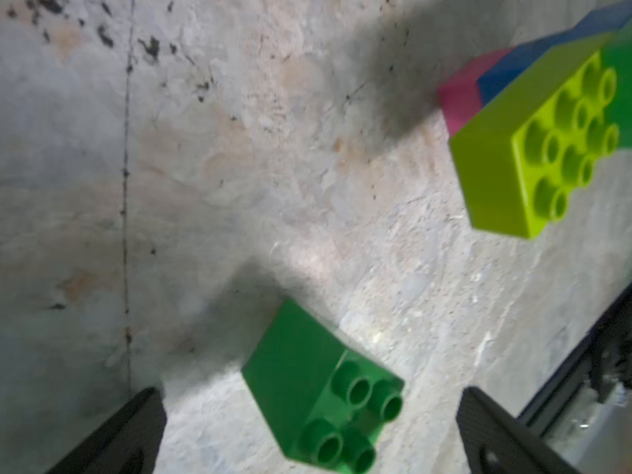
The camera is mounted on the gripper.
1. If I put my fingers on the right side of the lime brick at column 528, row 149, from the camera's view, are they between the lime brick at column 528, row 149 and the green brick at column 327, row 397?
no
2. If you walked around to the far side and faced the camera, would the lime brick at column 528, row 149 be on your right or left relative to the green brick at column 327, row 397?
left
